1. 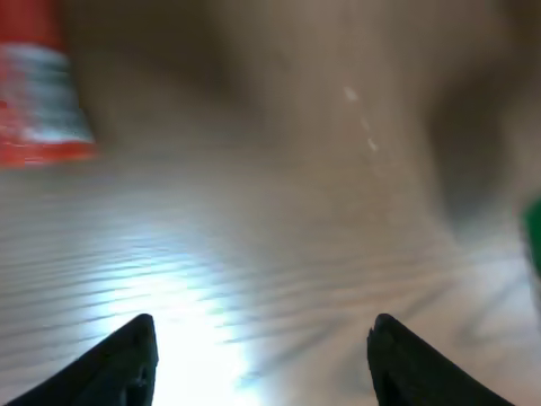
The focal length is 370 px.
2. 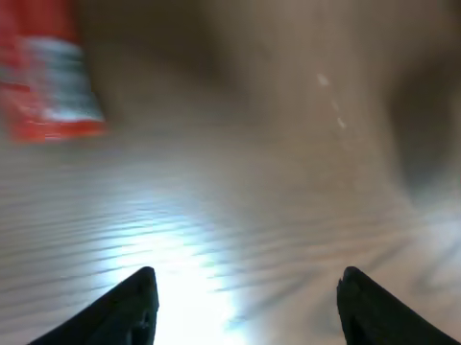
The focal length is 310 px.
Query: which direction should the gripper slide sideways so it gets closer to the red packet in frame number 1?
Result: Left
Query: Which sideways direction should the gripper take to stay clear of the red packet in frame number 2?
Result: Right
